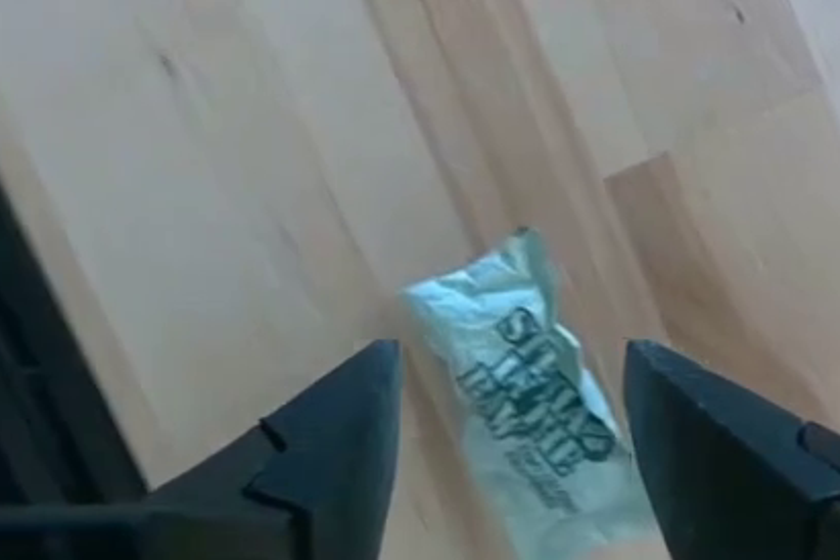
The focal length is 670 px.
### How far off is the pale green Stevia packet @ <552, 462> from whoever took this picture (millimetres)?
It's roughly 118mm from the lens.

### Along its longest axis, how long is the pale green Stevia packet @ <552, 462> (millimetres)?
Estimated 55mm.

### Tell me if the pale green Stevia packet @ <552, 462> is wider than 40mm. True or false?
False

